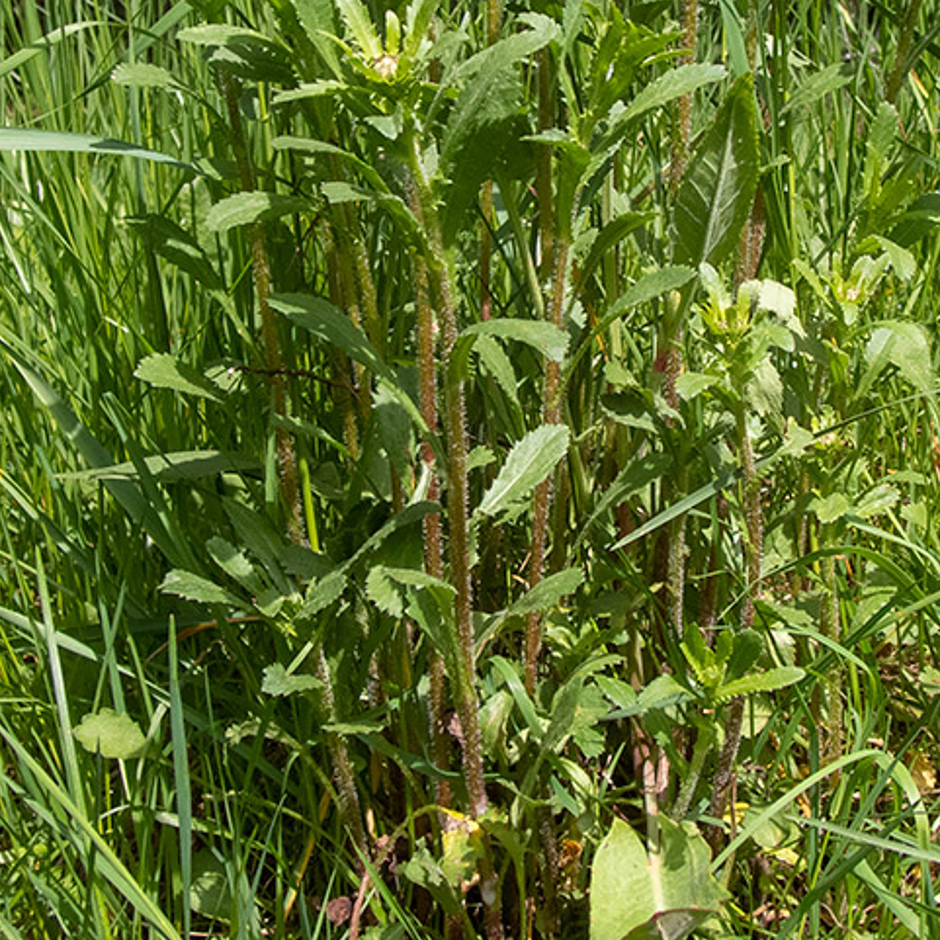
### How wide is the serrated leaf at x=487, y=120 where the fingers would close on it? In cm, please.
roughly 2.0 cm

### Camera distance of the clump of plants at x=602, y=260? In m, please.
roughly 0.670 m

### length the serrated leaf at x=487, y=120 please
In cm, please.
roughly 6.3 cm

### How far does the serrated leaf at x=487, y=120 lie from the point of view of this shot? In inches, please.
roughly 21.8 in

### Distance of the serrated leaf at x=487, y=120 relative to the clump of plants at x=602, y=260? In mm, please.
roughly 126 mm

